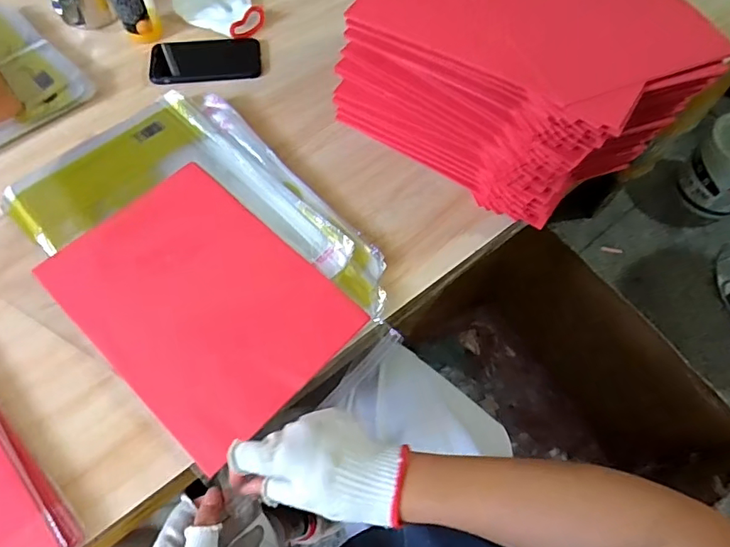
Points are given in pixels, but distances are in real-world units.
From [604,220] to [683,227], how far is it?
0.213 metres

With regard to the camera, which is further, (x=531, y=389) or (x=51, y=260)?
(x=531, y=389)

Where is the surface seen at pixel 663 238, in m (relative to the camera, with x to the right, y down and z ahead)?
(0.842, -0.098, 1.416)

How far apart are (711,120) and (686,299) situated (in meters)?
0.508

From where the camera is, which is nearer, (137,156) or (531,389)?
(137,156)

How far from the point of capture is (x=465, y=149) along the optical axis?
0.560 metres

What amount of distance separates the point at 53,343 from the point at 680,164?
1.591 m

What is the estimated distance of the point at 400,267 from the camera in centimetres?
55.1

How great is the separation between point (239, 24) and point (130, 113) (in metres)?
0.204

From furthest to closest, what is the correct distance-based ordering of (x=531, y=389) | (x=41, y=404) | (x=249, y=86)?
(x=531, y=389), (x=249, y=86), (x=41, y=404)

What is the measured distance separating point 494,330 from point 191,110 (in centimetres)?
94.8

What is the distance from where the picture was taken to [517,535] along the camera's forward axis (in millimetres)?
373

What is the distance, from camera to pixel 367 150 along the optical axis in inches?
24.65

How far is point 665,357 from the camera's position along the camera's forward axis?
860 millimetres

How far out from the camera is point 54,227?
548 millimetres

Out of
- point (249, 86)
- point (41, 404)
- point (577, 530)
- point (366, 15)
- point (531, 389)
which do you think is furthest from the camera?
point (531, 389)

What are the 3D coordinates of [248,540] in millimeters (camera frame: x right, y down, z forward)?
(-103, 236, 445)

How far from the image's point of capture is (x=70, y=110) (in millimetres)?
626

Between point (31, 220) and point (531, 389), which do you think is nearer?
point (31, 220)

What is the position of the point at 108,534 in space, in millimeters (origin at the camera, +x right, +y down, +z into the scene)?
(-222, 226, 434)

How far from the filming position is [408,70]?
0.536 m

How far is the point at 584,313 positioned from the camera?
0.954 m

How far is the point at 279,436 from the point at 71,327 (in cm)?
26.6
